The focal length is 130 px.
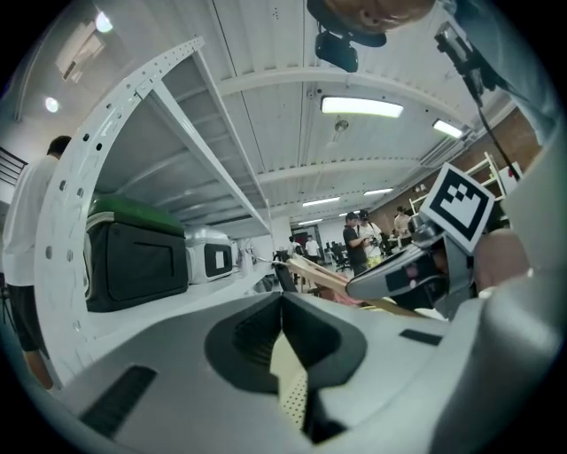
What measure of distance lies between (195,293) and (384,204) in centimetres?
650.7

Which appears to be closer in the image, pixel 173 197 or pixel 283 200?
pixel 173 197

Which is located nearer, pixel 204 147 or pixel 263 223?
pixel 204 147

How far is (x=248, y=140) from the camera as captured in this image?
1.869 m

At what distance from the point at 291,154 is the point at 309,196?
2310 millimetres

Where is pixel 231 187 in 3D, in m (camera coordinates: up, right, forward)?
(0.168, -0.211, 0.532)

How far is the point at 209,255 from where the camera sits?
20.75 inches

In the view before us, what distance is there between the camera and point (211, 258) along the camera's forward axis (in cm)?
53.7

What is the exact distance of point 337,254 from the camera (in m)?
5.075

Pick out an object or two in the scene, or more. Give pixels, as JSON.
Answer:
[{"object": "container", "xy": [291, 395]}]

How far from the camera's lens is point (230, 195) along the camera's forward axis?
653 mm

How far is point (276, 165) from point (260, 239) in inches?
141.06

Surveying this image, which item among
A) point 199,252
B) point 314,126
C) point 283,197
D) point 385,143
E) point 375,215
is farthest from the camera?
point 375,215

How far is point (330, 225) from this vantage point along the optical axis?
5303mm

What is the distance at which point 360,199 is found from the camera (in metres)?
4.767

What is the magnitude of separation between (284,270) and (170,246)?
3.494ft

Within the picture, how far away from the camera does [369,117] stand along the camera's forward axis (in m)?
1.583

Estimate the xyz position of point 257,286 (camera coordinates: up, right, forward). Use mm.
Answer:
(-945, -388, 1998)
